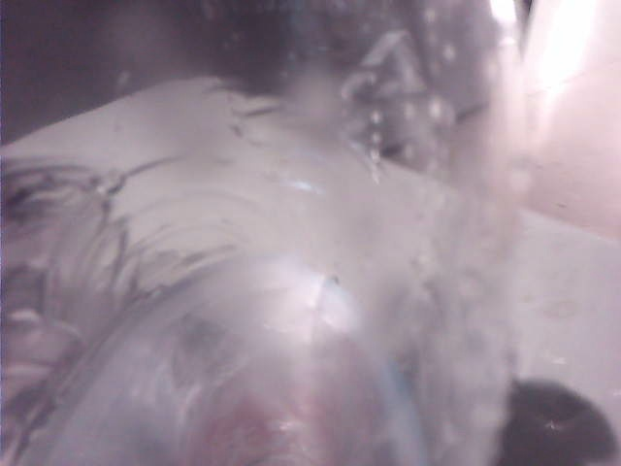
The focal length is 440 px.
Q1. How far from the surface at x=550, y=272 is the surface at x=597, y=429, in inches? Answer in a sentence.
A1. The estimated distance from the surface at x=550, y=272 to the surface at x=597, y=429 is 3.8 in.

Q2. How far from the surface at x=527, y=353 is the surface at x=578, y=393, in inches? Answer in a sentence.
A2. The estimated distance from the surface at x=527, y=353 to the surface at x=578, y=393 is 1.1 in.

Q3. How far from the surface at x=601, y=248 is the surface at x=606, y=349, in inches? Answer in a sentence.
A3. The estimated distance from the surface at x=601, y=248 to the surface at x=606, y=349 is 3.2 in.

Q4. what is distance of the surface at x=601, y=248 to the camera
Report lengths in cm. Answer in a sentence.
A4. Relative to the camera, the surface at x=601, y=248 sits at a depth of 27.7 cm.

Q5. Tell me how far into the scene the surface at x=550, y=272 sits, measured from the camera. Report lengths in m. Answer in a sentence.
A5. The camera sees the surface at x=550, y=272 at a depth of 0.265 m.

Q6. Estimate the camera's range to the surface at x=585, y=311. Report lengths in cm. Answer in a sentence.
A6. Relative to the camera, the surface at x=585, y=311 sits at a depth of 24.0 cm.

